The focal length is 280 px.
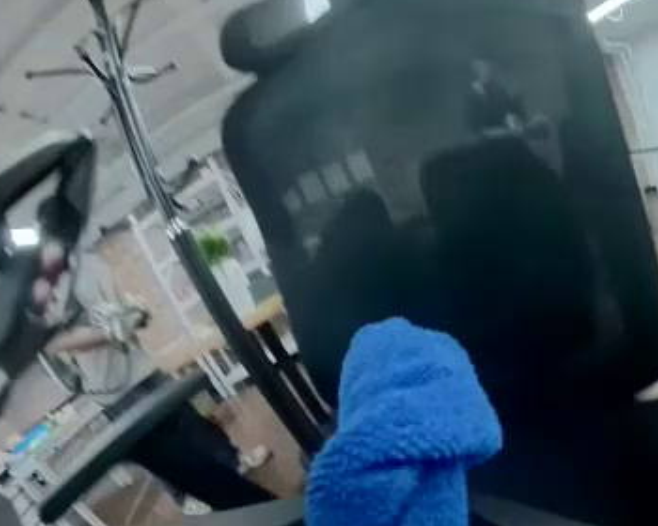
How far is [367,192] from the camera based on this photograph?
0.32m

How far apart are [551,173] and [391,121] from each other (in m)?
0.17

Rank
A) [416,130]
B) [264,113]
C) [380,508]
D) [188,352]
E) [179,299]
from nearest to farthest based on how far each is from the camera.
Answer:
[380,508] → [416,130] → [264,113] → [188,352] → [179,299]

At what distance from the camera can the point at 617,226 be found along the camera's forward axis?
0.571 ft

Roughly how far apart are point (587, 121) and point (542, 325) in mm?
193

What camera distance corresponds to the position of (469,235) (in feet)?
0.84

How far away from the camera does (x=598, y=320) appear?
7.42 inches

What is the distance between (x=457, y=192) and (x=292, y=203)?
20.9cm

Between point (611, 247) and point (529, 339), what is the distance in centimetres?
11.8

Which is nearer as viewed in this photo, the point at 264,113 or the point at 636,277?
the point at 636,277

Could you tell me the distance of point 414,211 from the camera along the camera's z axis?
28.7 cm

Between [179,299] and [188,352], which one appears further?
[179,299]

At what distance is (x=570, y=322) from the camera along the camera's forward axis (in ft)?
0.67

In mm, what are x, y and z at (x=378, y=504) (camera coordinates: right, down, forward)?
(9, 52, 47)

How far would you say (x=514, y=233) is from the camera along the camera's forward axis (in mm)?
230

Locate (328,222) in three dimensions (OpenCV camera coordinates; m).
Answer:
(-0.002, -0.048, 0.353)

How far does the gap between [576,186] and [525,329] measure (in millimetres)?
142

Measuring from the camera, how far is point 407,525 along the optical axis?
45 mm

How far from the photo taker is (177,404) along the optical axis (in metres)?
0.28

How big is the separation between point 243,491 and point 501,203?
0.45 meters

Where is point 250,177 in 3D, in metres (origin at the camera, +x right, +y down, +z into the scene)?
(-0.114, -0.126, 0.434)

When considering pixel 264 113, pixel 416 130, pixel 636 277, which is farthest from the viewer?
pixel 264 113
